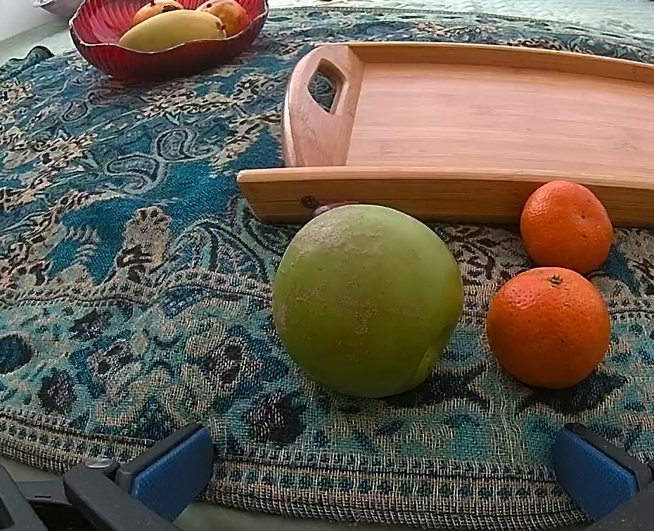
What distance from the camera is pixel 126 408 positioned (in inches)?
6.26

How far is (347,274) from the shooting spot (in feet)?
0.456

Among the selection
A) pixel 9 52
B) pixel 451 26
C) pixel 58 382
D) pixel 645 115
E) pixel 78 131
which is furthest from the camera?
pixel 9 52

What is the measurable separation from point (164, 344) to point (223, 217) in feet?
0.254

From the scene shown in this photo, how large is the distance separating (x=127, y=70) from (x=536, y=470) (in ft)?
1.612

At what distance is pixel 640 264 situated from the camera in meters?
0.194

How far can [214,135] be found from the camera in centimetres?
33.4

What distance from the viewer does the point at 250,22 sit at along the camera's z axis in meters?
0.547

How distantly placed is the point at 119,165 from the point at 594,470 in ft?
1.055

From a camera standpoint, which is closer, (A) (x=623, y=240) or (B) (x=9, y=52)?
(A) (x=623, y=240)

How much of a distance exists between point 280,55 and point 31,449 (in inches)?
17.51

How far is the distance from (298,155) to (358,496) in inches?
6.31

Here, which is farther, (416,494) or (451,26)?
(451,26)

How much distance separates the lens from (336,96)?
0.343m

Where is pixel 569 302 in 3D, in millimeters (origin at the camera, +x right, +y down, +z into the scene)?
(72, 10, 145)

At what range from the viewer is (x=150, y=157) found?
1.067 ft

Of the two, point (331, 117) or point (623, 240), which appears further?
point (331, 117)

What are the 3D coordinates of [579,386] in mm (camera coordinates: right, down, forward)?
(81, 38, 152)

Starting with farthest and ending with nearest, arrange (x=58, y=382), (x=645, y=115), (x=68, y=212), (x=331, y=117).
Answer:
(x=645, y=115) → (x=331, y=117) → (x=68, y=212) → (x=58, y=382)

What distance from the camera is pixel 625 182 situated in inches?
8.16

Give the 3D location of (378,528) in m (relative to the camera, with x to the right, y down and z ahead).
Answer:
(0.012, 0.069, 0.125)

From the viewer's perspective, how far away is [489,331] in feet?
0.525

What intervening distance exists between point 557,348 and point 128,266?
6.78 inches
